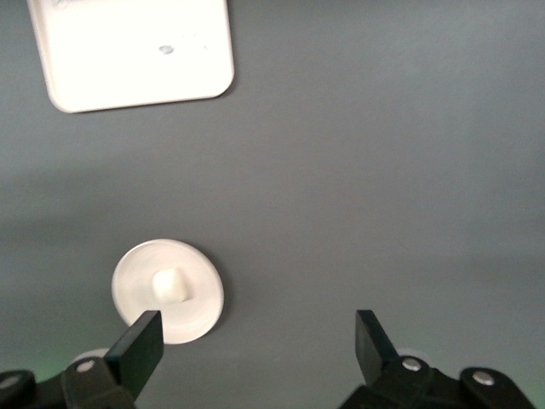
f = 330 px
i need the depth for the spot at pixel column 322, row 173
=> 531 mm
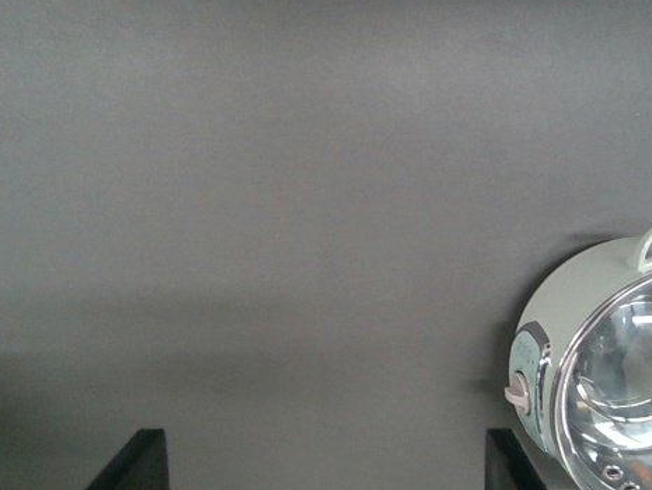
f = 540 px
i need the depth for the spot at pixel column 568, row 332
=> 447 mm
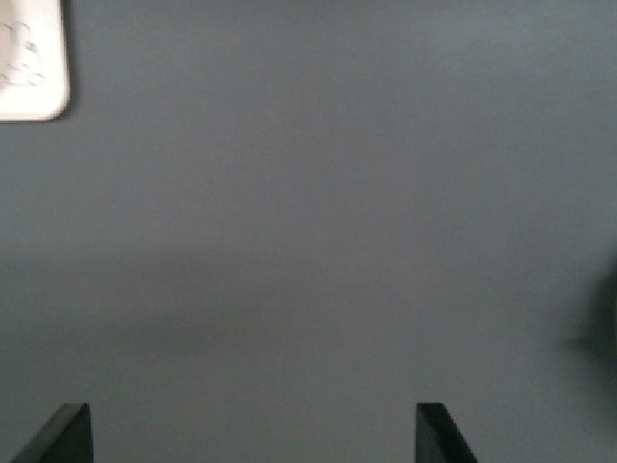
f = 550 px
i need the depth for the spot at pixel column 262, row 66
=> 546 mm
